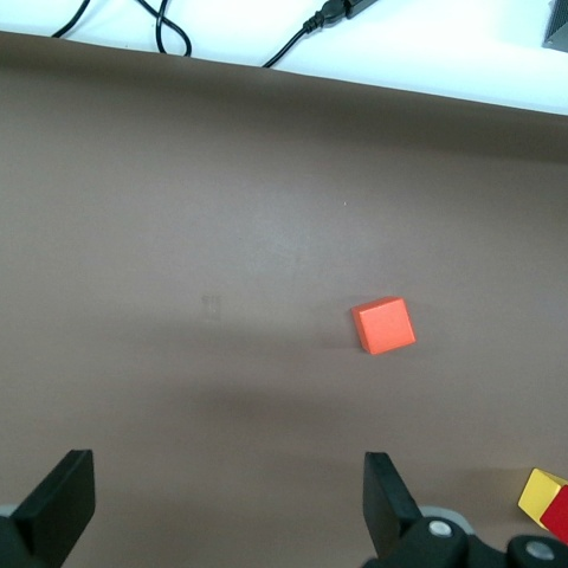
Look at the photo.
How far ahead of your fingertips is the orange cube seen at 382,322, counting only the way the gripper faces? Round it. Say it as you would aloud. -> Thirty-two centimetres
How far to the left or right of where the gripper is pointing is the orange cube seen at 382,322? Round it. Say it as you would aloud. -> Fourteen centimetres to the right
